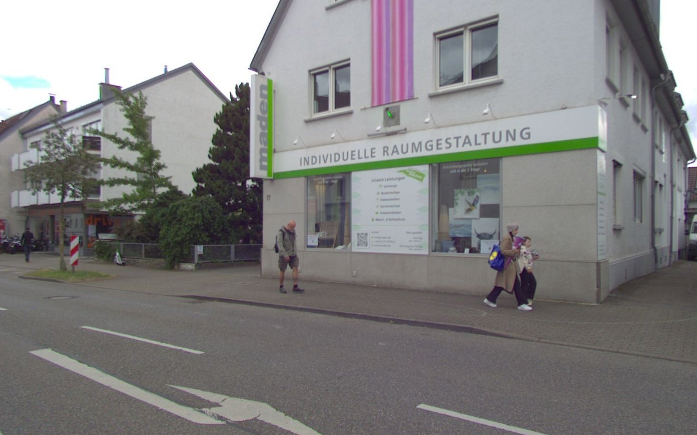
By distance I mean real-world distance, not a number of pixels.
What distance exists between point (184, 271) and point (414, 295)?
34.7ft

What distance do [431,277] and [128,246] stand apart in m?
17.7

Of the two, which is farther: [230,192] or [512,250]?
[230,192]

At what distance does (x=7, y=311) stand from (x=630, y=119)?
604 inches

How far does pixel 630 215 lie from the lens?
12453 millimetres

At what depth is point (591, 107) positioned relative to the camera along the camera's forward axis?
935 centimetres

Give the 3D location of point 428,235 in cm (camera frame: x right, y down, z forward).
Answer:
(194, 42, 1147)

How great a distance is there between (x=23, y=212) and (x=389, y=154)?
36.7m

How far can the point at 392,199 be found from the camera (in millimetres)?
12133

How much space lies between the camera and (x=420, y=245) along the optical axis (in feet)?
38.1

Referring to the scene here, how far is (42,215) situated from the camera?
3433 centimetres

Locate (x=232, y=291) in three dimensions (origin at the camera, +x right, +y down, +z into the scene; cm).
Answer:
(-301, 188, 1209)

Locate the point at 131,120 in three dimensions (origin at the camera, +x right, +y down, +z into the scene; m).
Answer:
(-11.16, -4.84, 23.92)

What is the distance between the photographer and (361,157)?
1271 cm

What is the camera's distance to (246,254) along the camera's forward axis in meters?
21.2

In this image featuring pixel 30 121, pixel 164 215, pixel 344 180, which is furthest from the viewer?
pixel 30 121

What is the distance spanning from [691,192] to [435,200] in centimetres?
2921

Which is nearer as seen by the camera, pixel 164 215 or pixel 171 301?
pixel 171 301

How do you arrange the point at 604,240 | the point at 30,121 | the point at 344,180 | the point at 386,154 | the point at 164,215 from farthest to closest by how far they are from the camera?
the point at 30,121 → the point at 164,215 → the point at 344,180 → the point at 386,154 → the point at 604,240

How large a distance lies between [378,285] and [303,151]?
4613mm

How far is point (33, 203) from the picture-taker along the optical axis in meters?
32.4

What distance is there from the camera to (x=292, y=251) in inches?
450

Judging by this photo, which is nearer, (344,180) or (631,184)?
(631,184)
